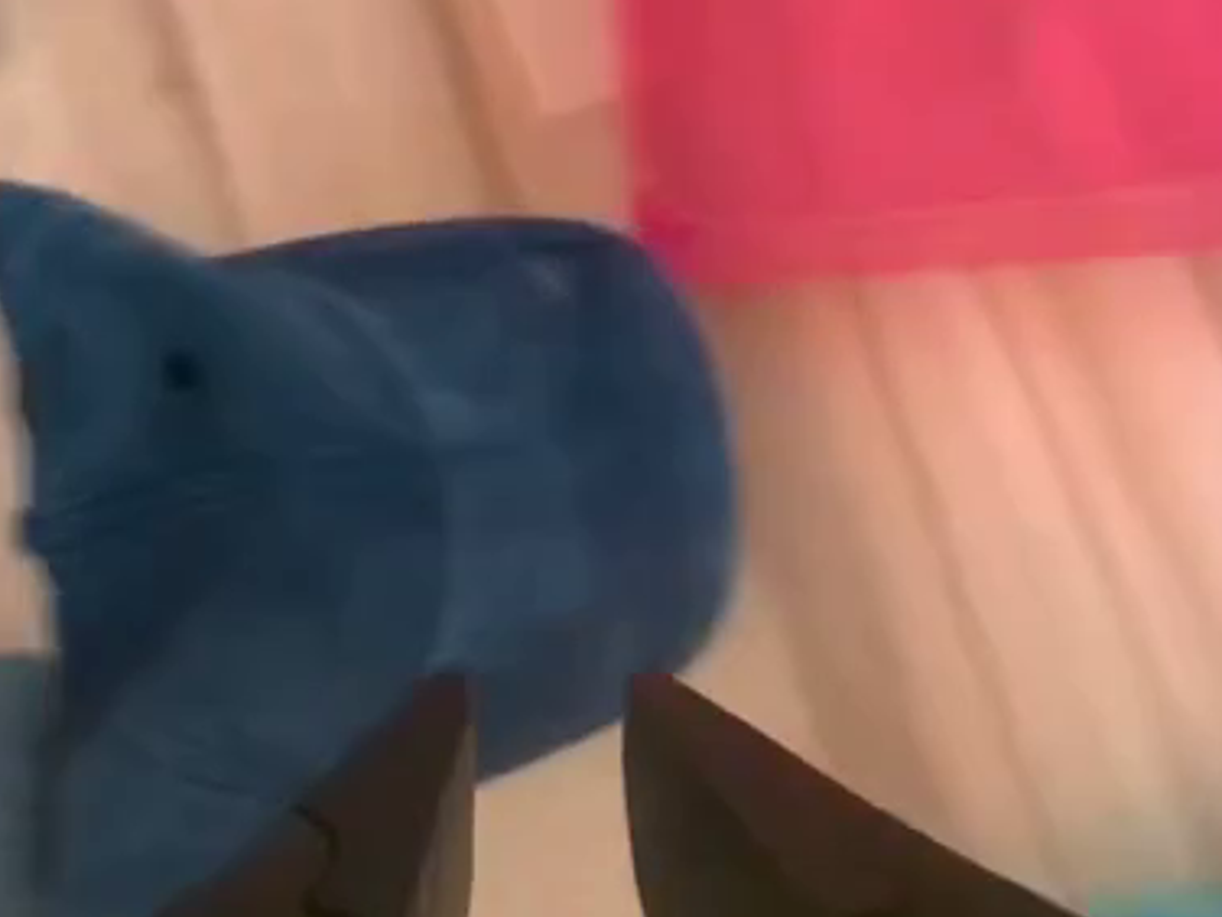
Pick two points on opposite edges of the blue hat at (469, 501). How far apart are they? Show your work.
Actual size ≈ 18.2 cm
Edges: (35, 555), (729, 469)
Size in the image = √((729 − 35)² + (555 − 469)²) = 699 px
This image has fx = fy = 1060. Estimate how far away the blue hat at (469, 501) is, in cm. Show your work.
Distance from the camera = focal length × actual size ÷ size in the image = 1060 × 18.2 ÷ 699 = 27.6 cm
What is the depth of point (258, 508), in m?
0.26
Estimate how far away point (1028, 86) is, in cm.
30.4
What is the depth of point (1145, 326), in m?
0.30
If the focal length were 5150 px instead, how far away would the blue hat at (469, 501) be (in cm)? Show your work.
Distance from the camera = focal length × actual size ÷ size in the image = 5150 × 18.2 ÷ 699 = 134.1 cm
